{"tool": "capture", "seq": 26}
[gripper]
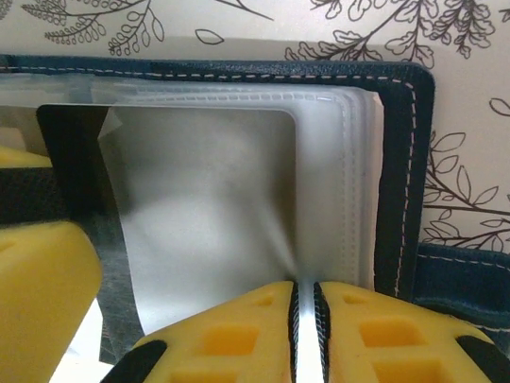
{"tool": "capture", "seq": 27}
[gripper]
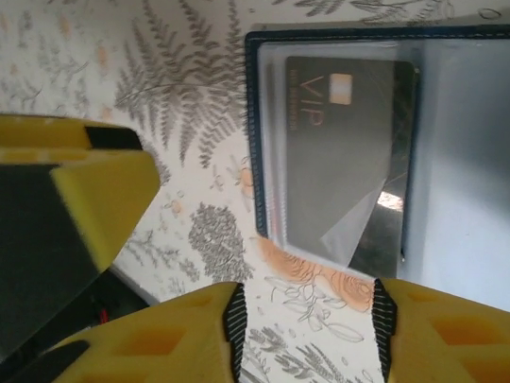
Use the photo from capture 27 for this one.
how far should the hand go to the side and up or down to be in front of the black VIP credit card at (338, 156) 1.2 centimeters right, 1.0 centimeters up.
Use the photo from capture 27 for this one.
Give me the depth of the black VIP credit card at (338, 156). 14.5 centimeters.
